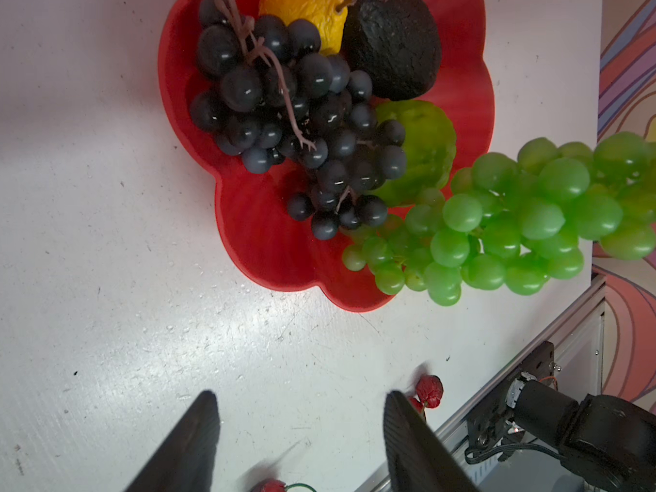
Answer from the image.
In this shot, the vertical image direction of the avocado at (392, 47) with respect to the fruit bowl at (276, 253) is up.
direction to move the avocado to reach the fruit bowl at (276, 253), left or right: left
